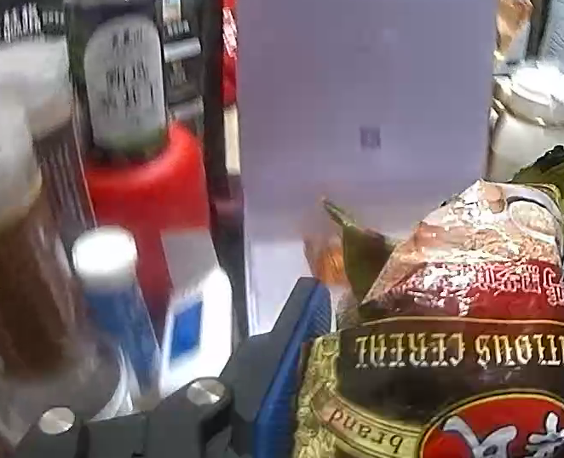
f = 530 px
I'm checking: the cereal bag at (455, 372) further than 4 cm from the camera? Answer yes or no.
yes

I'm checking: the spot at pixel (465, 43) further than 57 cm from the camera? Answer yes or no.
no

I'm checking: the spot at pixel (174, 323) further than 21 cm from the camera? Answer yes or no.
yes

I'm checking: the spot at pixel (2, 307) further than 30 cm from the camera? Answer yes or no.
no

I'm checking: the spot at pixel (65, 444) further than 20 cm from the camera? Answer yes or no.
no

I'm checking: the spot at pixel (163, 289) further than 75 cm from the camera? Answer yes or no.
no

